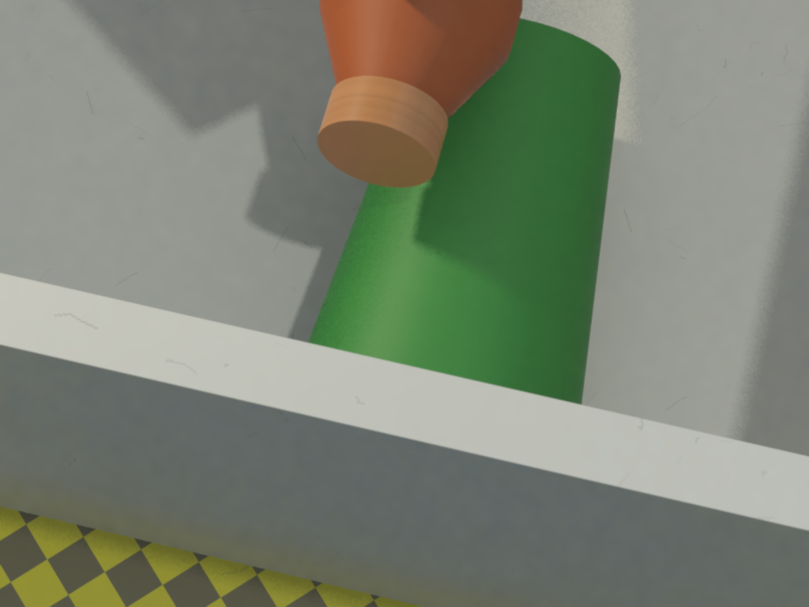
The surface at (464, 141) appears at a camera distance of sixty-five centimetres.
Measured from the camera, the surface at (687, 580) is fifty-six centimetres away.
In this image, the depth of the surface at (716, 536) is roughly fifty centimetres.
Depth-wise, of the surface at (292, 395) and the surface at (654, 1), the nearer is the surface at (292, 395).
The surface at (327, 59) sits seventy-four centimetres from the camera.
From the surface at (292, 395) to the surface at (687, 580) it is twelve centimetres.
